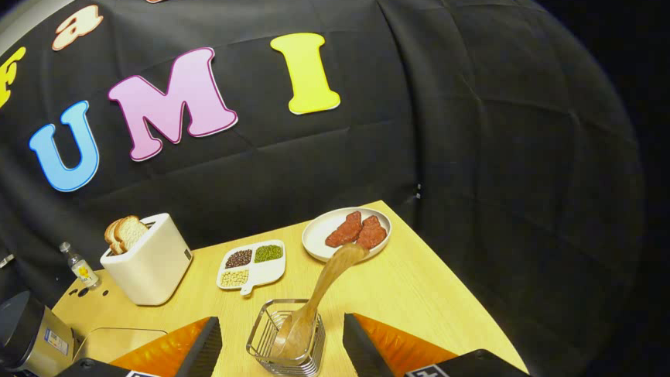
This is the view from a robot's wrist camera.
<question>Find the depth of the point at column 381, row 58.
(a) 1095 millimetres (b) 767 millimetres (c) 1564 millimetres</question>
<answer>b</answer>
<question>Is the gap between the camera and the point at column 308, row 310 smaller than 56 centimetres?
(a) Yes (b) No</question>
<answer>a</answer>
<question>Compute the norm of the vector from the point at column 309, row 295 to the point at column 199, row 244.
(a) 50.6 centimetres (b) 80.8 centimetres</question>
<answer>a</answer>
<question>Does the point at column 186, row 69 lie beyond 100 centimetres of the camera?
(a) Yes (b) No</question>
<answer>b</answer>
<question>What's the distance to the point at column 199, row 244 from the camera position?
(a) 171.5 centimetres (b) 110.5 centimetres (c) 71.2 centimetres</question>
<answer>c</answer>
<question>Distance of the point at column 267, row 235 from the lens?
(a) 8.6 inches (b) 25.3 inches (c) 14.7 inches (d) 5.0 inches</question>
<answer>b</answer>
